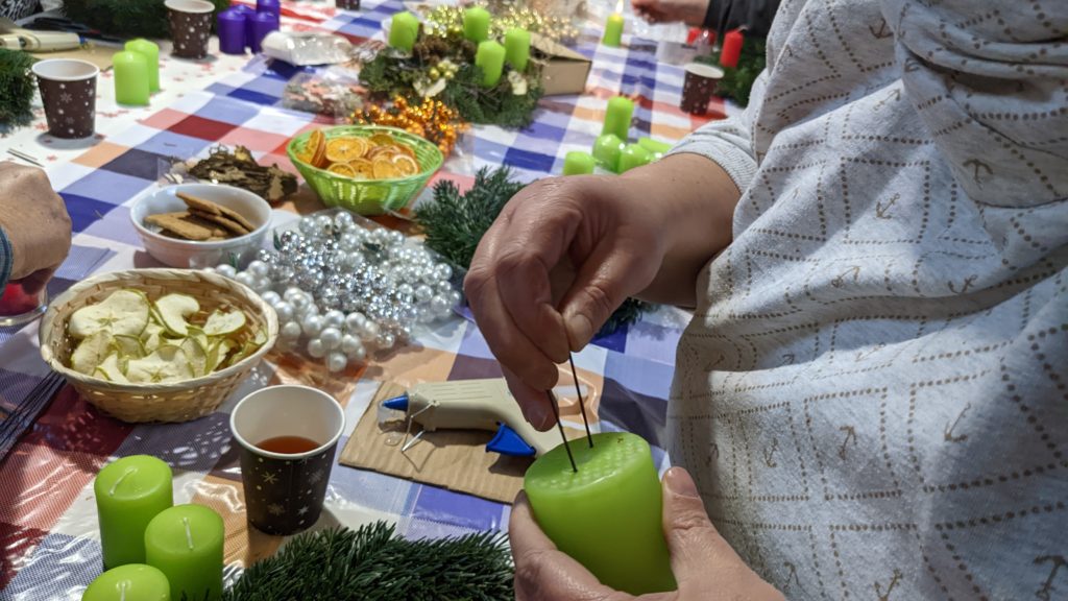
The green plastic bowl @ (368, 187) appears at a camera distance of 1.08 metres.
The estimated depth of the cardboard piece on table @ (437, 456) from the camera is 0.82 metres.
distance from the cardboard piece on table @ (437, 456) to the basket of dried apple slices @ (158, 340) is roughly 0.23 metres
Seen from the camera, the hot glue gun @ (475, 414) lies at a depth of 0.83 metres.
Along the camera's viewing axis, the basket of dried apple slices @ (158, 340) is 0.80 metres out.
